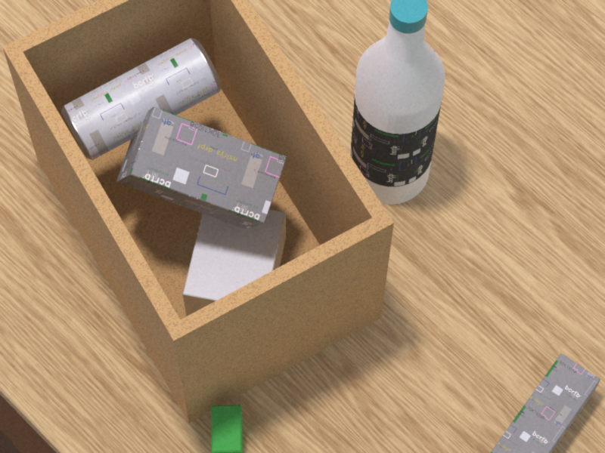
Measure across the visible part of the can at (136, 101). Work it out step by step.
Actual size ≈ 13.4 cm
Endpoints: (73, 135), (211, 61)
Apparent size = √((211 - 73)² + (135 - 61)²) = 157 px
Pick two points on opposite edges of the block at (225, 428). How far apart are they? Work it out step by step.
Actual size ≈ 2.6 cm
Endpoints: (212, 428), (242, 428)
Apparent size = 242 - 212 = 30 px
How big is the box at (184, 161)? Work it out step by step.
Actual size ≈ 13.2 cm
Endpoints: (130, 142), (273, 194)
Apparent size = √((273 - 130)² + (194 - 142)²) = 152 px
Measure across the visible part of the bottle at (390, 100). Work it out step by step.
Actual size ≈ 7.4 cm
Endpoints: (354, 98), (440, 104)
Apparent size = √((440 - 354)² + (104 - 98)²) = 86 px
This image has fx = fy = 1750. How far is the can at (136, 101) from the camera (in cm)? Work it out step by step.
Distance from the camera = focal length · actual size / apparent size = 1750 · 13.4 / 157 = 149.4 cm
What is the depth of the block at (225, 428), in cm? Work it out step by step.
Distance from the camera = focal length · actual size / apparent size = 1750 · 2.6 / 30 = 151.7 cm
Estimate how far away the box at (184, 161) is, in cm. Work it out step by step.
Distance from the camera = focal length · actual size / apparent size = 1750 · 13.2 / 152 = 152.0 cm
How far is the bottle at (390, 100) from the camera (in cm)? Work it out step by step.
Distance from the camera = focal length · actual size / apparent size = 1750 · 7.4 / 86 = 150.6 cm
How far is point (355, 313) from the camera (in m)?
1.549
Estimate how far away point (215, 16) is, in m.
1.564
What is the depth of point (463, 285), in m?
1.615
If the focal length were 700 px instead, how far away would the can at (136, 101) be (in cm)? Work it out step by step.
Distance from the camera = focal length · actual size / apparent size = 700 · 13.4 / 157 = 59.7 cm
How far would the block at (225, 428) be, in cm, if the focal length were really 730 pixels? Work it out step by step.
Distance from the camera = focal length · actual size / apparent size = 730 · 2.6 / 30 = 63.3 cm
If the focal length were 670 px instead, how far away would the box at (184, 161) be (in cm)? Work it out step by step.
Distance from the camera = focal length · actual size / apparent size = 670 · 13.2 / 152 = 58.2 cm
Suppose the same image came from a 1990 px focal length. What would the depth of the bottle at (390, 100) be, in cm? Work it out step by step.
Distance from the camera = focal length · actual size / apparent size = 1990 · 7.4 / 86 = 171.2 cm
